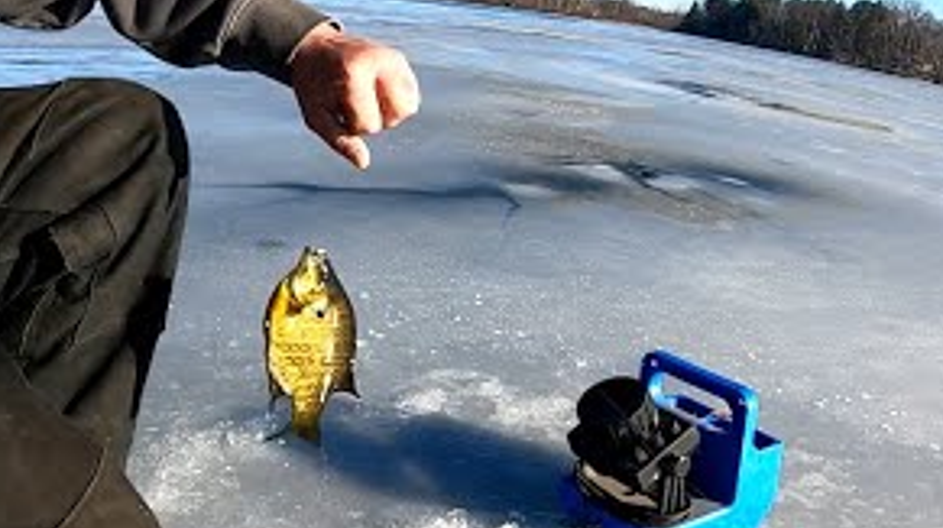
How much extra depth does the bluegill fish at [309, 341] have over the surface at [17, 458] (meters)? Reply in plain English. Roughly 0.20 m farther from the camera.
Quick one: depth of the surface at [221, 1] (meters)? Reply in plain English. Close to 1.37 m.
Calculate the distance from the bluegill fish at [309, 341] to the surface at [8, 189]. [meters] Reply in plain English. Straight line: 0.29 m.
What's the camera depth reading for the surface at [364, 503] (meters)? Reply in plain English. Its depth is about 1.44 m.
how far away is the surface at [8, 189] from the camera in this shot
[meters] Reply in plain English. I'd say 1.34 m.
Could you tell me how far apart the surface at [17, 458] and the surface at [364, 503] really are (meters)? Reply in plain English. They're about 0.42 m apart.
